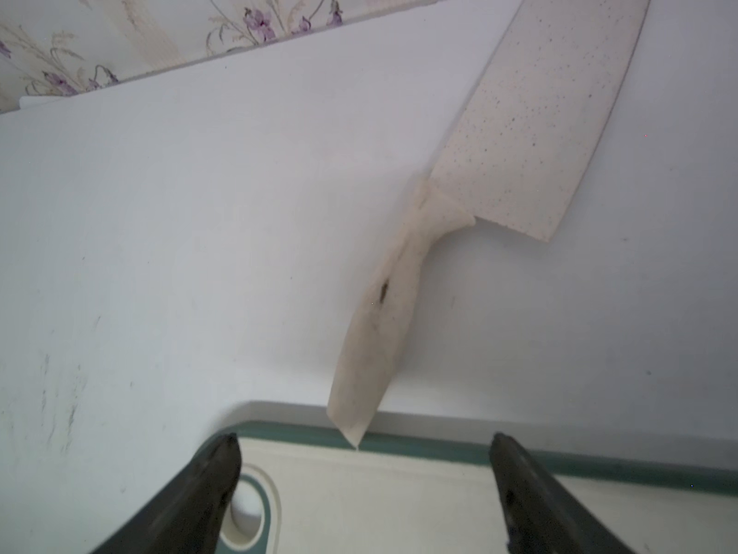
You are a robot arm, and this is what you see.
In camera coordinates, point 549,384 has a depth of 135 millimeters.
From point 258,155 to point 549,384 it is 203 millimeters.
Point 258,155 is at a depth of 204 millimeters.
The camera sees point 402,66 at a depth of 196 millimeters.
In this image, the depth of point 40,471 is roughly 182 millimeters.
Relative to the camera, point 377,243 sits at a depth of 169 millimeters.
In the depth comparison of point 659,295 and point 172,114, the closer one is point 659,295.
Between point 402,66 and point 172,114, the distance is 178 millimeters.
